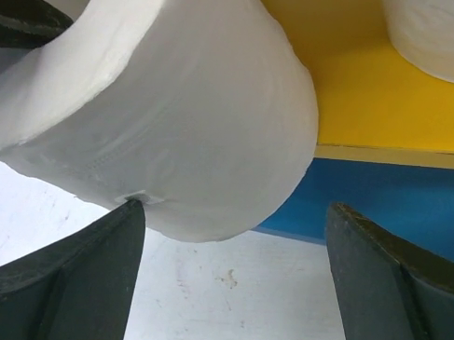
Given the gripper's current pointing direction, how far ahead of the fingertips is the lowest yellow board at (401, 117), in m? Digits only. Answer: 0.039
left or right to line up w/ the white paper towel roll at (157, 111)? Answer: left
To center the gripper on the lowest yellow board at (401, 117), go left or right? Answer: right
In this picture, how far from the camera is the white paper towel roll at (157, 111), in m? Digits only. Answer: 0.113
